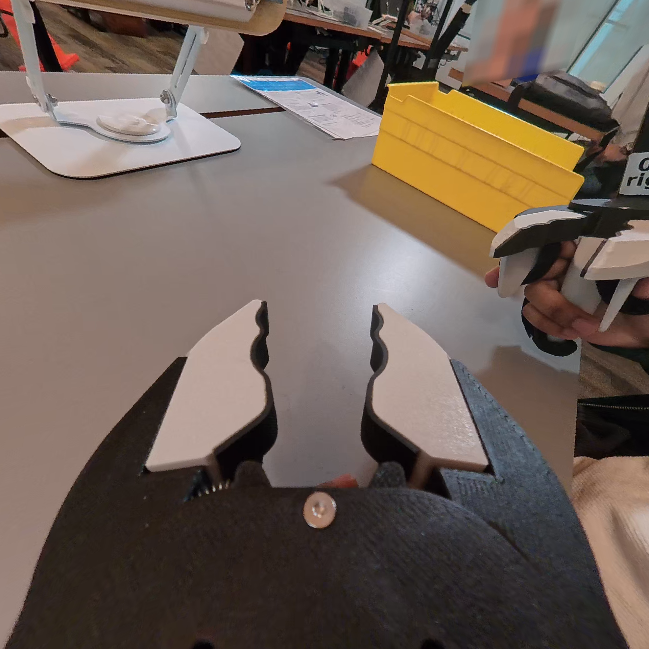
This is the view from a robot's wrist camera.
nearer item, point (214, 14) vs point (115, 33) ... point (214, 14)
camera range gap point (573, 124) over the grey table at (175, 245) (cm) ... 97.2
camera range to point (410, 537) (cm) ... 4.7
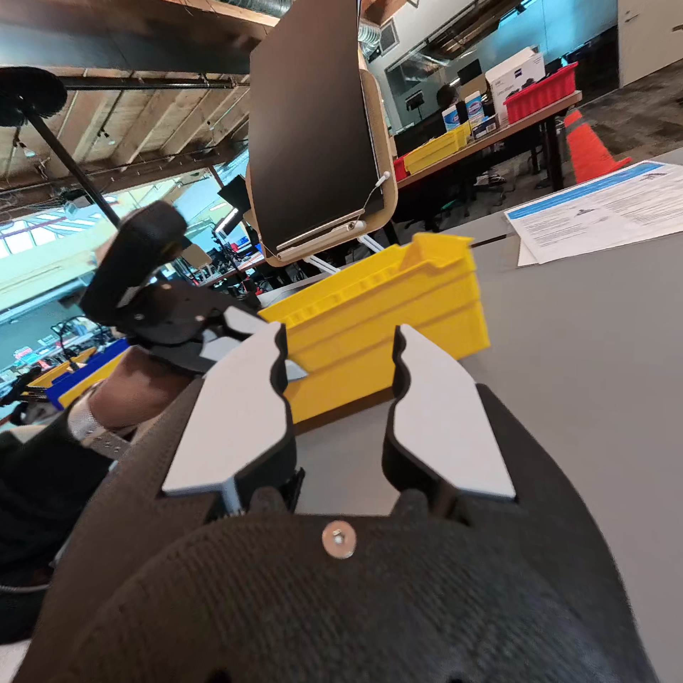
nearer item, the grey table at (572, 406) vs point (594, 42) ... grey table at (572, 406)
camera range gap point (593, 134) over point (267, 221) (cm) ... 160.0
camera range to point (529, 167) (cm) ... 363.4
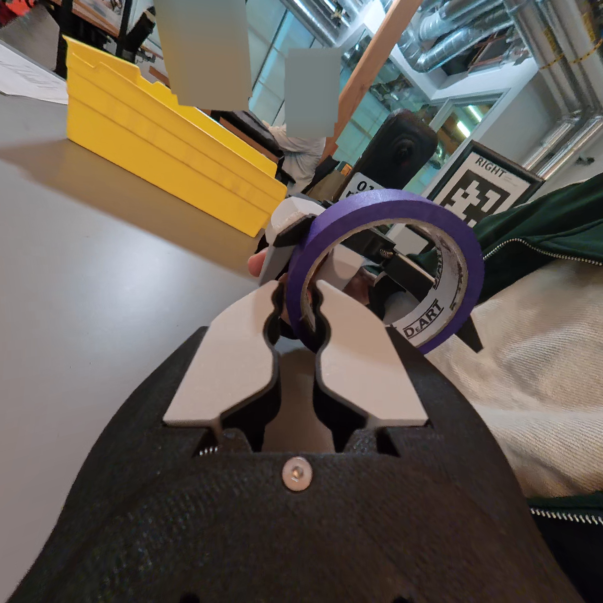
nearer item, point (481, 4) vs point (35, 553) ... point (35, 553)
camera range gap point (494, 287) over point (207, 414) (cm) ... 23.1
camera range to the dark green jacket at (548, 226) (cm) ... 26.4
